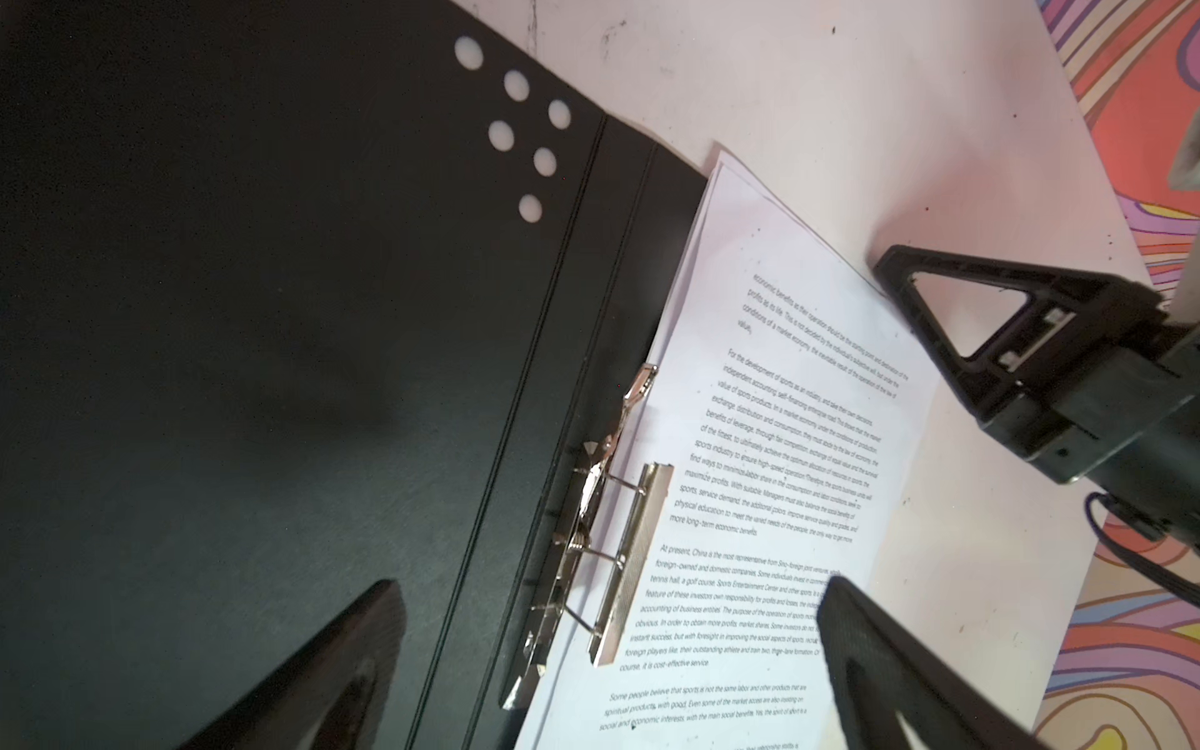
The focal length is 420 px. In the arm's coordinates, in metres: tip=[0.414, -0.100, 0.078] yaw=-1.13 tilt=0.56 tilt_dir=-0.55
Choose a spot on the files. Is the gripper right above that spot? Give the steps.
Files: pixel (779, 454)
Where the gripper would land: (514, 494)
Gap right in the picture ≈ 0.136 m
Gap up in the picture ≈ -0.009 m, after correcting for the viewing angle (in raw pixels, the point is above the landing spot)
Picture right, in the arm's axes = (cos(yaw), sin(yaw)) = (cos(-1.13), sin(-1.13)) = (0.427, -0.904)
Picture up, in the arm's axes = (-sin(yaw), cos(yaw)) = (0.904, 0.427)
Move = gap right × picture right + gap up × picture up = 0.136 × (0.427, -0.904) + (-0.009) × (0.904, 0.427) = (0.050, -0.127) m
New position = tip + move = (0.414, -0.100) + (0.050, -0.127) = (0.464, -0.227) m
Distance to move = √(0.050² + (-0.127)²) = 0.136 m
Lined up (within 0.02 m)? 0.136 ≥ 0.02, so no
